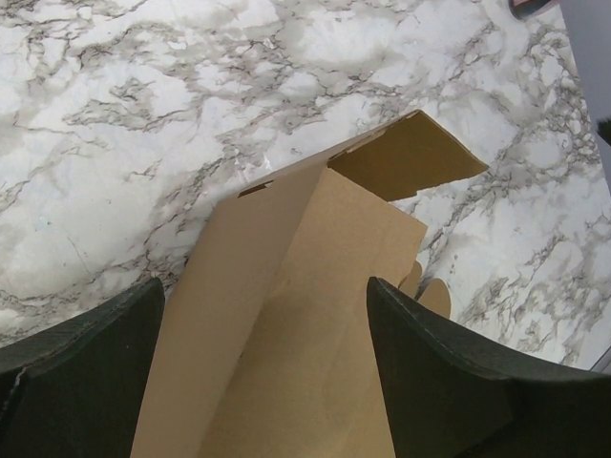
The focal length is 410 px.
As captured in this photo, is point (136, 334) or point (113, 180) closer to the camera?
point (136, 334)

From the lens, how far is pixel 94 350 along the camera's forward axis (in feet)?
0.297

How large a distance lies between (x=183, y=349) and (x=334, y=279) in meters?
0.103

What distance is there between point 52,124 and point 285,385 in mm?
257

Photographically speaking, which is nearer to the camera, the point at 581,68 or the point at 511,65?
the point at 511,65

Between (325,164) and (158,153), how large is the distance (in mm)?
194

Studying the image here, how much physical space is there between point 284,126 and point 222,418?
0.288 m

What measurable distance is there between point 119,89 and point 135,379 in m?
0.269

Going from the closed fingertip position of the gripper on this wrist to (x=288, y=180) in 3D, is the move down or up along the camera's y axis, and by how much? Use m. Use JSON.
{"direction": "up", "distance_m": 0.046}

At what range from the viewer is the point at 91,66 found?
1.003 feet

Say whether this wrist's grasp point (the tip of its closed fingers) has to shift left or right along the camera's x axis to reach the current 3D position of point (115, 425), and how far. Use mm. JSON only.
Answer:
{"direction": "left", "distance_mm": 33}

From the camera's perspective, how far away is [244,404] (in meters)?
0.160

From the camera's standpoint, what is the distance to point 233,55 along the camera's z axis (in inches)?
14.40

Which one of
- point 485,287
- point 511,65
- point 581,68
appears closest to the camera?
point 485,287

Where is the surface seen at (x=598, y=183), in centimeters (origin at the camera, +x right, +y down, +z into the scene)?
(46.1, -7.1, 67.2)

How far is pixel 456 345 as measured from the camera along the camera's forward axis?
8.6 centimetres

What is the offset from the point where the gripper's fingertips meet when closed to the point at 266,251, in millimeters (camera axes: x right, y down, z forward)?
(-3, -10, 44)

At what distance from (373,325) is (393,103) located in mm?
371

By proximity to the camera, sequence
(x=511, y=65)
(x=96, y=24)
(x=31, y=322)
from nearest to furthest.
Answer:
(x=31, y=322), (x=96, y=24), (x=511, y=65)

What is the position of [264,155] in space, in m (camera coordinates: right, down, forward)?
(-0.038, -0.067, 0.377)

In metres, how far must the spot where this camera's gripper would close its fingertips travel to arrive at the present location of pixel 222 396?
0.048

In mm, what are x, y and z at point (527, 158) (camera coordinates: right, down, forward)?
(303, -96, 580)

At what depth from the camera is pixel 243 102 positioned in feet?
1.212

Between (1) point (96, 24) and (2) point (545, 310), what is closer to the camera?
(1) point (96, 24)

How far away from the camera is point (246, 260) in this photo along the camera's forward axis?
21.0 cm

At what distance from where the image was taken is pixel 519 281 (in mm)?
558

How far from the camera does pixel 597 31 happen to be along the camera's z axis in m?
0.641
